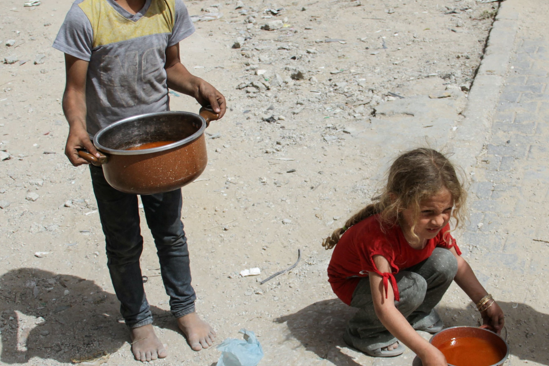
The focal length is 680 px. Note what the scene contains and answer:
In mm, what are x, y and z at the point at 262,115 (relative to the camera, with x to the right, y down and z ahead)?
(-82, -491, 4967)

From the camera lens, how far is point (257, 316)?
10.2 ft

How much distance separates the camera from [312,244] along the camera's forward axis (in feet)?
11.6

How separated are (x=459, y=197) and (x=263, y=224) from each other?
5.28 ft

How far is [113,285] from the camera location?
3.12m

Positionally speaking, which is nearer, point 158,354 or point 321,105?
point 158,354

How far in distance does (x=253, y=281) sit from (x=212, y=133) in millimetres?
1658

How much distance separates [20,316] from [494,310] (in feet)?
6.94

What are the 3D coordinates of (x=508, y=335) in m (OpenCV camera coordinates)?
(1.00, 0.65, 2.79)

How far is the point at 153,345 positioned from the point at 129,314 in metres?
0.17

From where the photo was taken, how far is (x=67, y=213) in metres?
3.98

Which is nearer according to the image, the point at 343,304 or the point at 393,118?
the point at 343,304

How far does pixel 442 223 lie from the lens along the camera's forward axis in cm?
227

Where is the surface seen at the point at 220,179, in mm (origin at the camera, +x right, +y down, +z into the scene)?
(-323, -19, 4202)

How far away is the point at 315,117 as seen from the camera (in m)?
4.87

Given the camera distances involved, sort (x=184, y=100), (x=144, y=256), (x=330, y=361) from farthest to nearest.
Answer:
(x=184, y=100)
(x=144, y=256)
(x=330, y=361)

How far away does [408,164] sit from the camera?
2.29 metres

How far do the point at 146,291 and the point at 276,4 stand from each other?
463cm

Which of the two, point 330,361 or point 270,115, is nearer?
point 330,361

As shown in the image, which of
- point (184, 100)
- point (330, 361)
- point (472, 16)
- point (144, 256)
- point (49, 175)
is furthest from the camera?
point (472, 16)

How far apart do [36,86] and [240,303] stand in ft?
10.9

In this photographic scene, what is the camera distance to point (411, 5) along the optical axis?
274 inches

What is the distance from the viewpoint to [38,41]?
6.65m
